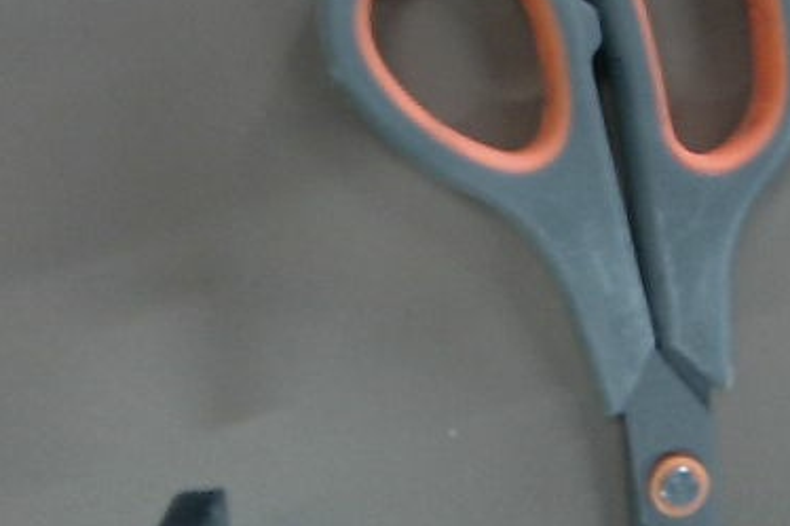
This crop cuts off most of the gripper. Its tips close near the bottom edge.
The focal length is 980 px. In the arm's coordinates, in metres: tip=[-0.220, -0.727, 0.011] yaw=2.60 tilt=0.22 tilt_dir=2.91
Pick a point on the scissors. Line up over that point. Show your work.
Scissors: pixel (649, 180)
Where the gripper would land: (494, 486)
Gap right in the picture ≈ 0.022 m
Gap up in the picture ≈ 0.054 m
Picture right, in the arm's axes = (cos(yaw), sin(yaw)) = (cos(2.60), sin(2.60)) = (-0.857, 0.516)
Picture up, in the arm's axes = (-sin(yaw), cos(yaw)) = (-0.516, -0.857)
Move = gap right * picture right + gap up * picture up = 0.022 * (-0.857, 0.516) + 0.054 * (-0.516, -0.857) = (-0.047, -0.035) m
Target = tip + move = (-0.220, -0.727) + (-0.047, -0.035) = (-0.267, -0.762) m
Length of the move = sqrt((-0.047)^2 + (-0.035)^2) = 0.059 m
Already lined up (within 0.02 m)? 0.059 >= 0.02, so no
